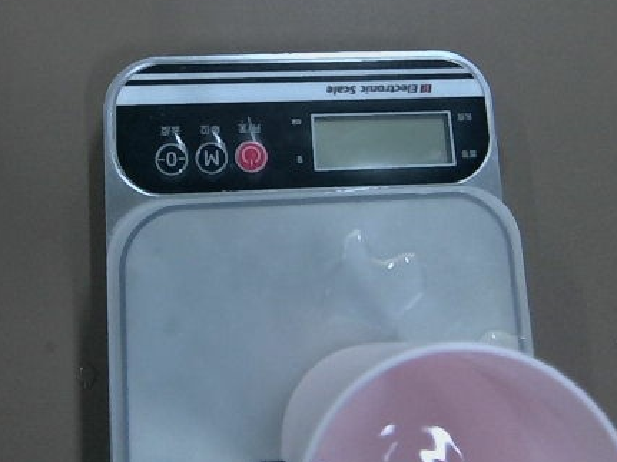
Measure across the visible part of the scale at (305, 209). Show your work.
Physical size ≈ 14.3 cm
Edges: (108, 272), (521, 261)
Size in pixels = √((521 - 108)² + (272 - 261)²) = 413 px
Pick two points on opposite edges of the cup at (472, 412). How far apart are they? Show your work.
Physical size ≈ 9.3 cm
Edges: (285, 412), (601, 412)
Size in pixels = 601 - 285 = 316 px
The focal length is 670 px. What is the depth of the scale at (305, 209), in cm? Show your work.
Depth = focal length × physical size / size in pixels = 670 × 14.3 / 413 = 23.2 cm
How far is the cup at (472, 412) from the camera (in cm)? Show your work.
Depth = focal length × physical size / size in pixels = 670 × 9.3 / 316 = 19.7 cm
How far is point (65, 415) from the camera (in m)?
0.244
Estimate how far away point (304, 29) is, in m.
0.276
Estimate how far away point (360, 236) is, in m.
0.230
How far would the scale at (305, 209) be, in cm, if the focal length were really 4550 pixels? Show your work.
Depth = focal length × physical size / size in pixels = 4550 × 14.3 / 413 = 157.5 cm
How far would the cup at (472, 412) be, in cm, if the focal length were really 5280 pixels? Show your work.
Depth = focal length × physical size / size in pixels = 5280 × 9.3 / 316 = 155.4 cm
